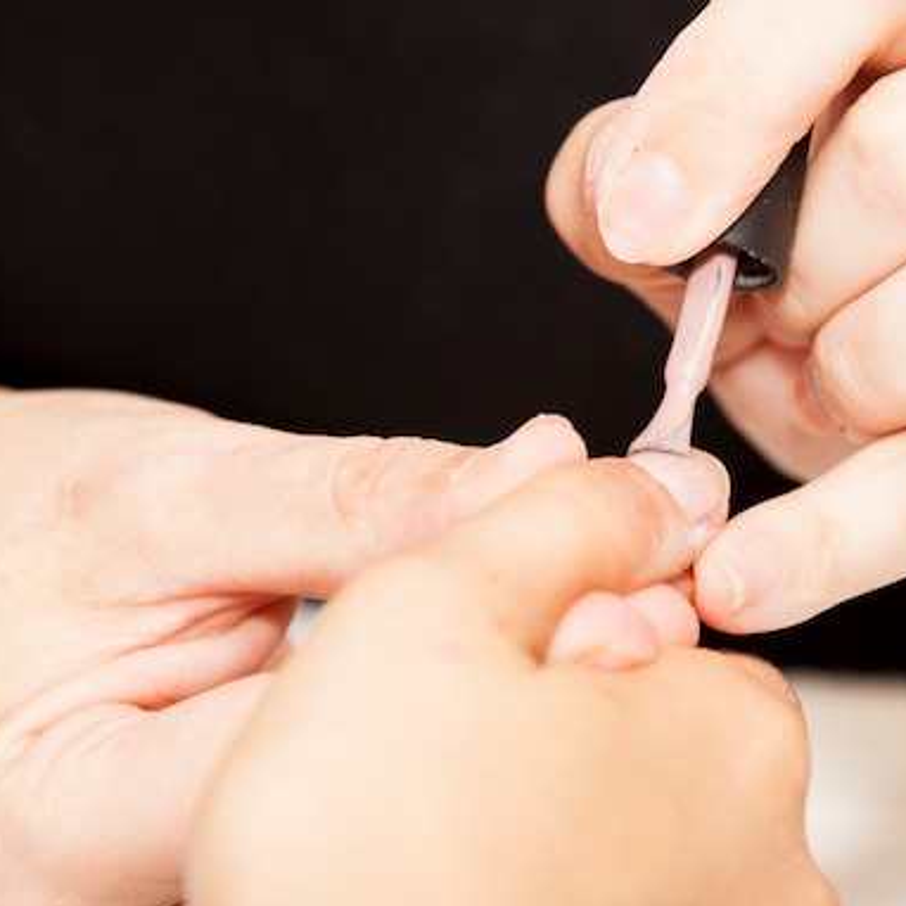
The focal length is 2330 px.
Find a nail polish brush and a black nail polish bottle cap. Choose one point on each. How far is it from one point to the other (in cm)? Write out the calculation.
Nail polish brush: at (712, 297), depth ~ 30.1 cm
Black nail polish bottle cap: at (767, 226), depth ~ 30.0 cm
Offset across the image ~ 1.1 cm
Depth offset = 30.1 - 30.0 = 0.1 cm
Distance = sqrt(offset across the image**2 + depth offset**2) = sqrt(1.1**2 + 0.1**2) = 1.1 cm
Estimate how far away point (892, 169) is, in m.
0.296
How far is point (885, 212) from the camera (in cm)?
30.0
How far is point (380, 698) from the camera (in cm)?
22.9
